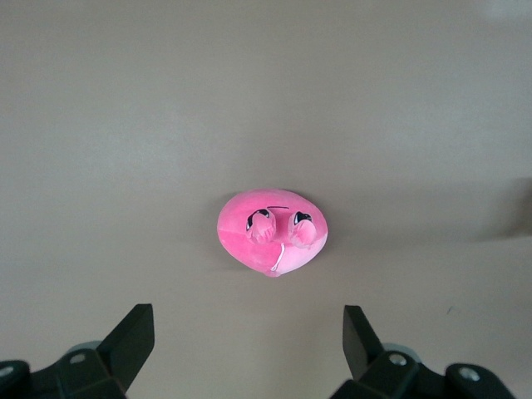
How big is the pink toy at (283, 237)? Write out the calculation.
Real size ≈ 16.8 cm
Endpoints: (229, 201), (313, 257)
Apparent size = √((313 - 229)² + (257 - 201)²) = 101 px
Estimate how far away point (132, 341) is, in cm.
12.9
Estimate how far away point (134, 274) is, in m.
0.649
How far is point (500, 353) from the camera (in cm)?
67.4
